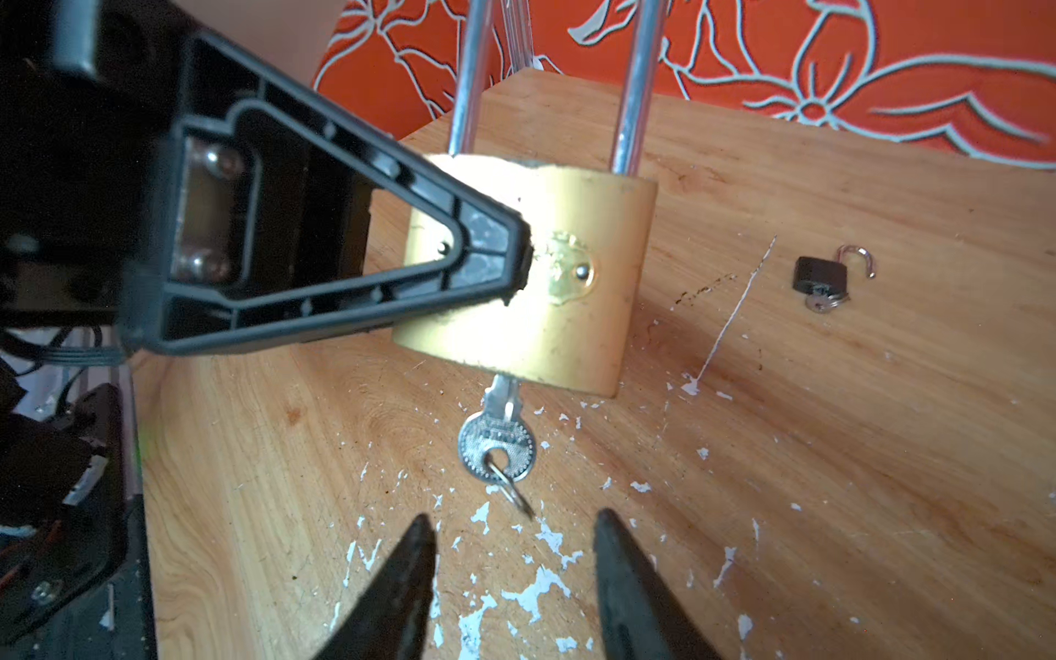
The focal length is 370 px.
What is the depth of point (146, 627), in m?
0.232
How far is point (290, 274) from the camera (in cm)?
9.4
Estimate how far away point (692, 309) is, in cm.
30.0
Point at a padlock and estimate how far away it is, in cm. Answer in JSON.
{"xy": [551, 337], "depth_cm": 8.1}
